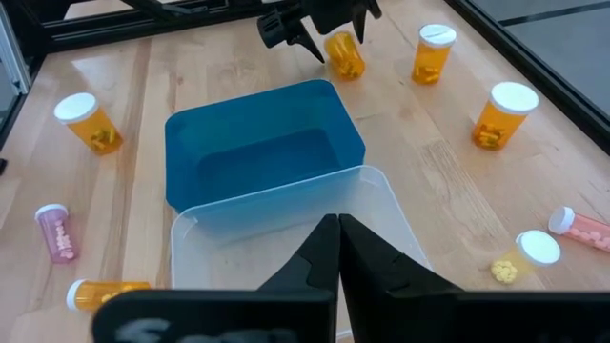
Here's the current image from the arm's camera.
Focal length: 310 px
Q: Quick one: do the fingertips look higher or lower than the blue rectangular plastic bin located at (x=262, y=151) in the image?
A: Lower
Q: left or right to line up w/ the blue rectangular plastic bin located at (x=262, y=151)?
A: Left
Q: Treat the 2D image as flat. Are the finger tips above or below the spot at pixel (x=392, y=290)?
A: Above
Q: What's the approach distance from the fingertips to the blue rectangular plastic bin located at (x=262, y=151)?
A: Approximately 267 mm
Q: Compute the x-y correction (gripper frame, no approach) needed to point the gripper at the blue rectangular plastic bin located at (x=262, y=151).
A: Left 65 mm, then down 53 mm
